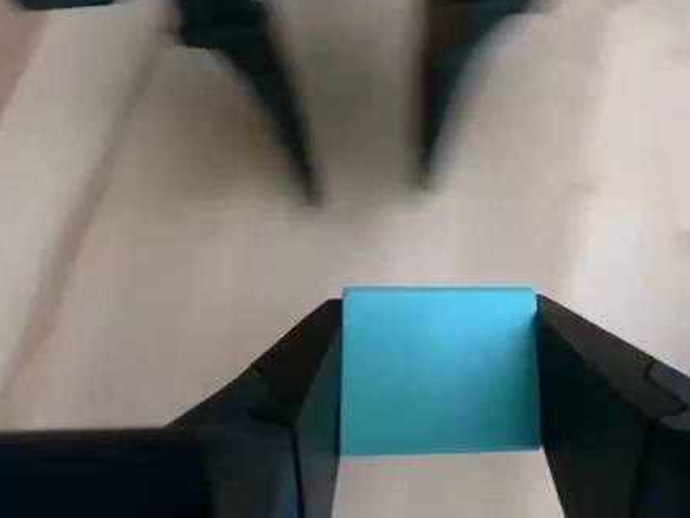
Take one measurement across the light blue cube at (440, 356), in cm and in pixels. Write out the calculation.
True size ~ 2.9 cm
Opposite edges: (440, 286), (440, 453)
Size in the image = 453 - 286 = 167 px
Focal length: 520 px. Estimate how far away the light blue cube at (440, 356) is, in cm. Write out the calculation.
Depth = focal length * true size / size in the image = 520 * 2.9 / 167 = 9.0 cm
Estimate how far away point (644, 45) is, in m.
0.24
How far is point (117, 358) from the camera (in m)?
0.19
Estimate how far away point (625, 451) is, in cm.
6.8
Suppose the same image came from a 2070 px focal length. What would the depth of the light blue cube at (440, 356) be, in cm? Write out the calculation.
Depth = focal length * true size / size in the image = 2070 * 2.9 / 167 = 35.9 cm
